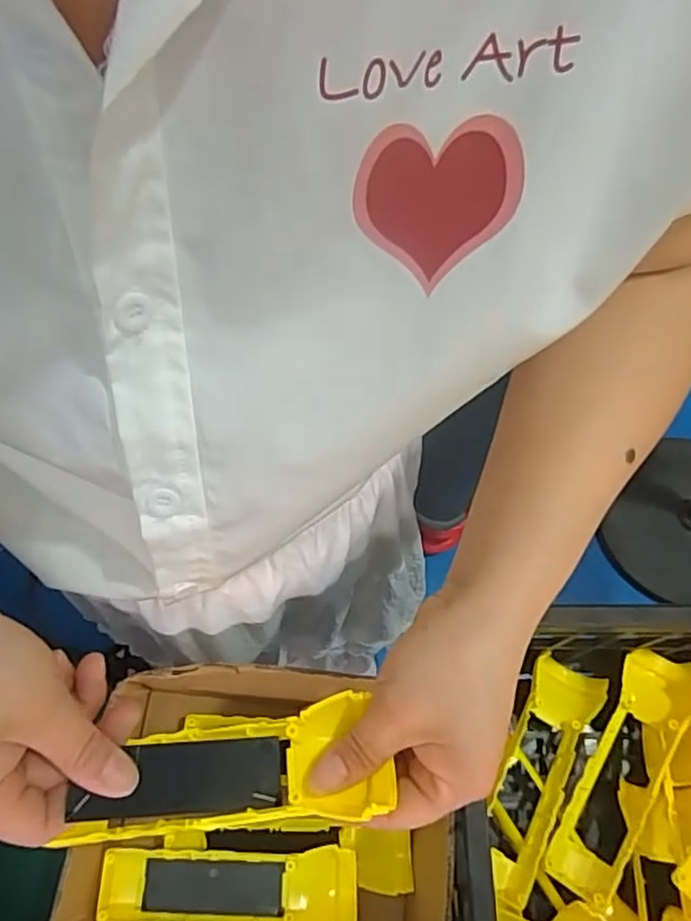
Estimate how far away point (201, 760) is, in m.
0.280
